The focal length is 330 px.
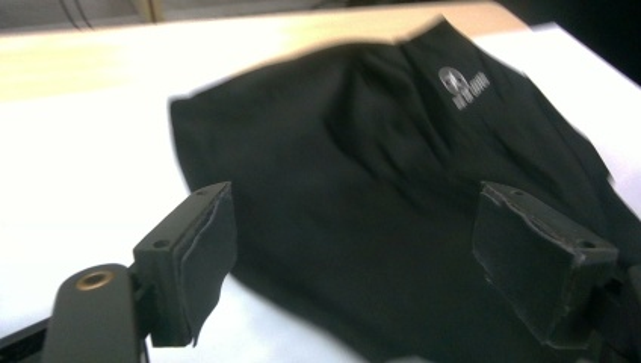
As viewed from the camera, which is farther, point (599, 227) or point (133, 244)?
point (599, 227)

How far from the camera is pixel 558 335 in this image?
6.8cm

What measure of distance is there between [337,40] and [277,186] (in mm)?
225

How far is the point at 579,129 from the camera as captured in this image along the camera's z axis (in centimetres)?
32.4

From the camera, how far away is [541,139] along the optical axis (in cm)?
26.8

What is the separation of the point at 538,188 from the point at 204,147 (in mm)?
245

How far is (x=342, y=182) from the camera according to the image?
203 millimetres

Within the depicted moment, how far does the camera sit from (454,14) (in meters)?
0.452

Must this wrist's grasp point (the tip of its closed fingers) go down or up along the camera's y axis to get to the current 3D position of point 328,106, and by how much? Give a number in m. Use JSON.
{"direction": "up", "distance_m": 0.063}

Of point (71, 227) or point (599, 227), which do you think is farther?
point (599, 227)

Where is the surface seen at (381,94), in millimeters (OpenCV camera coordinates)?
(50, -72, 269)

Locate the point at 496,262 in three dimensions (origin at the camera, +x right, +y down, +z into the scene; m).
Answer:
(0.047, 0.021, 0.086)

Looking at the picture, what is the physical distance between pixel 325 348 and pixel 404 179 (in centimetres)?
11.9

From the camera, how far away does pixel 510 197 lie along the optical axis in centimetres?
8.5

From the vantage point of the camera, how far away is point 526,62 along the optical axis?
376mm

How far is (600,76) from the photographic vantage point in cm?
39.8

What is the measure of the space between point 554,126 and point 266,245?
0.265m

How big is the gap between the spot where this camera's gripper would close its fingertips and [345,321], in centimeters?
7.6

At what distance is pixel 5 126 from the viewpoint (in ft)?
0.616

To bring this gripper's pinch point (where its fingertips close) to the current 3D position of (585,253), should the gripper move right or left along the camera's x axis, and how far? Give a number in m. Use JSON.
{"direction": "right", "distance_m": 0.041}

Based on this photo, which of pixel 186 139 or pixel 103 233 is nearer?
pixel 103 233

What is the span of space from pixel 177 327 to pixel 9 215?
15.8 centimetres

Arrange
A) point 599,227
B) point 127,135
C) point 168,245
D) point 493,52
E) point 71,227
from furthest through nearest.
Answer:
1. point 493,52
2. point 599,227
3. point 127,135
4. point 71,227
5. point 168,245

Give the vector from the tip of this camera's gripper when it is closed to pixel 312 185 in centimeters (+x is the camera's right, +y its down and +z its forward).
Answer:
(-1.5, -0.5, 8.0)

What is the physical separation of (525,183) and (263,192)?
20.0 cm

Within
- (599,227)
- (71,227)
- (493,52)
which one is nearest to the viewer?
(71,227)

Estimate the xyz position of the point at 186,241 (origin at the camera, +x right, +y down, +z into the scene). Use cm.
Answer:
(-2.8, 1.2, 6.8)
